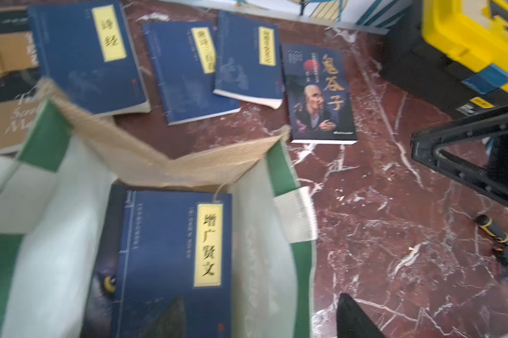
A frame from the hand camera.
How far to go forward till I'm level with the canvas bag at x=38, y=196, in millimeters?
~65 mm.
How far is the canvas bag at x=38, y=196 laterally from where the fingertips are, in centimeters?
Left: 14.0 cm.
